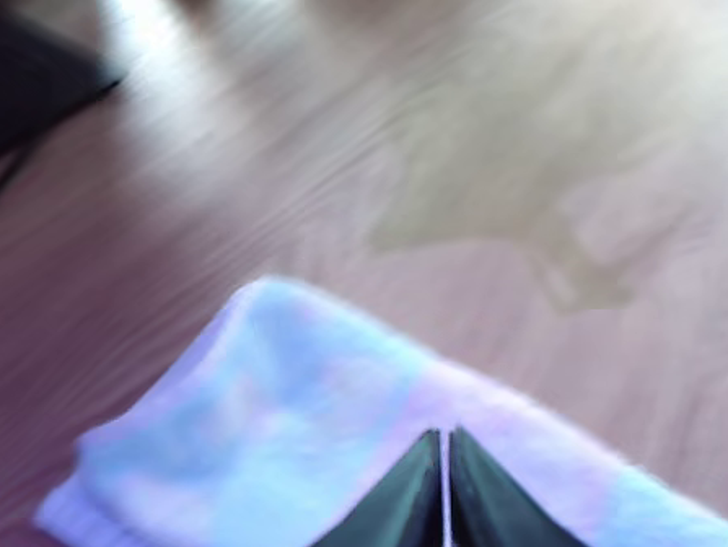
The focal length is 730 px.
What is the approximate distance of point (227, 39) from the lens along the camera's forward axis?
0.46 meters

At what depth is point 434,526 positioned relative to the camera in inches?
4.29

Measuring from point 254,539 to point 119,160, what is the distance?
21.3cm

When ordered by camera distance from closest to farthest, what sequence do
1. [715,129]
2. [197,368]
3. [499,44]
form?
1. [197,368]
2. [715,129]
3. [499,44]

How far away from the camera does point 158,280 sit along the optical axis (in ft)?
1.07

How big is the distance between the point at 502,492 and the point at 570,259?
260mm

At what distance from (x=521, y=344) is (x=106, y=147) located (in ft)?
0.76

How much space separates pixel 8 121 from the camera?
0.39m

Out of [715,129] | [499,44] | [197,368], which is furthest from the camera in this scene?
[499,44]

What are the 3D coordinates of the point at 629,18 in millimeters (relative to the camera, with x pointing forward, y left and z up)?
(507, -185, 177)

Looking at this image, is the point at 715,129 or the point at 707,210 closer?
the point at 707,210

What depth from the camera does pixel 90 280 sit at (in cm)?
32.5

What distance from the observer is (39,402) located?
0.28m

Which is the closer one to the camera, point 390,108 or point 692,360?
point 692,360

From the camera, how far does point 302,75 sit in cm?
44.1

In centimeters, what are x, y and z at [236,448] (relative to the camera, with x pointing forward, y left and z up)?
(27.2, 4.6, -6.4)

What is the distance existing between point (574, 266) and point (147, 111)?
9.44 inches

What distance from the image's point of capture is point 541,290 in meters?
0.33

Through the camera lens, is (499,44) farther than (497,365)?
Yes

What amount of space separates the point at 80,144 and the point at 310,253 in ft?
0.45

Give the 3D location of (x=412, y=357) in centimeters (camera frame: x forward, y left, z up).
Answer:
(30.1, -2.0, -3.5)

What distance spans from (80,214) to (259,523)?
0.583ft

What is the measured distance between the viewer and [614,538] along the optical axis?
24.8 centimetres
